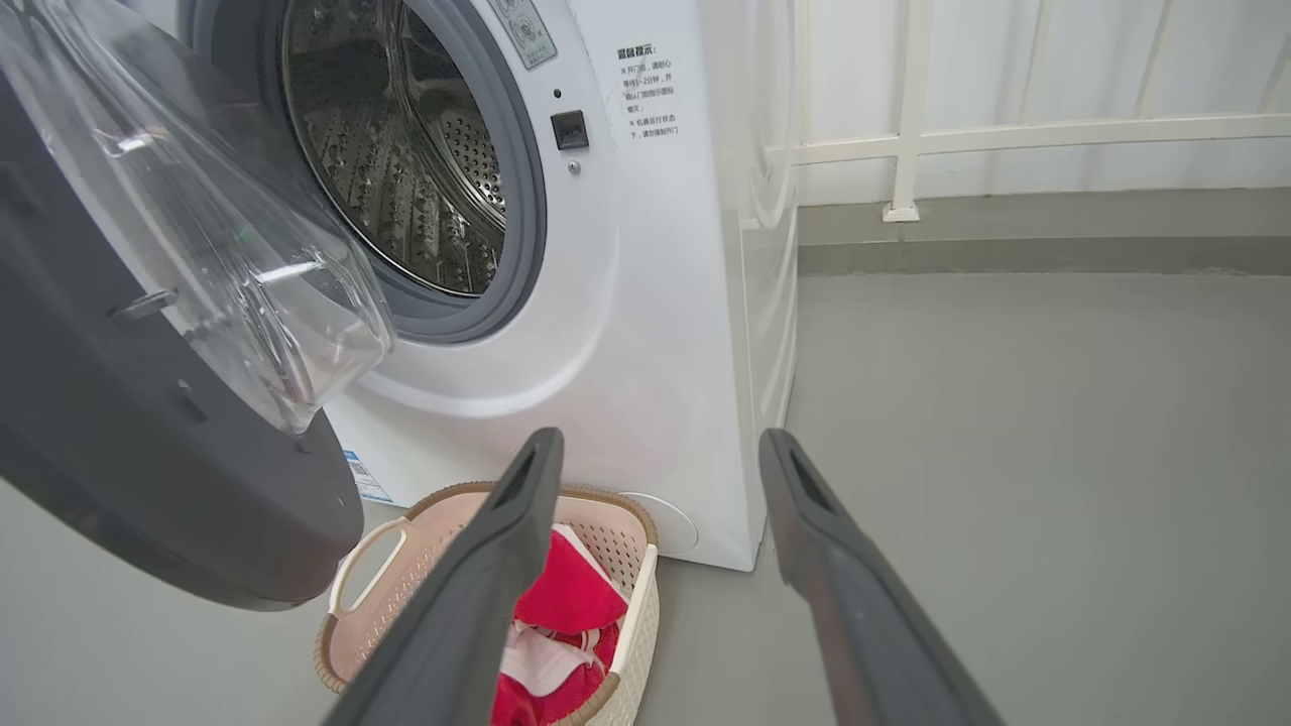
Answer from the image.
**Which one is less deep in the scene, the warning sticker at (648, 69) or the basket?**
the warning sticker

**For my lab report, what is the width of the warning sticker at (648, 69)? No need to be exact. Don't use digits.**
thirty millimetres

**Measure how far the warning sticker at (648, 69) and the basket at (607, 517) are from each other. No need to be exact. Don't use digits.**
three hundred eighty-two millimetres

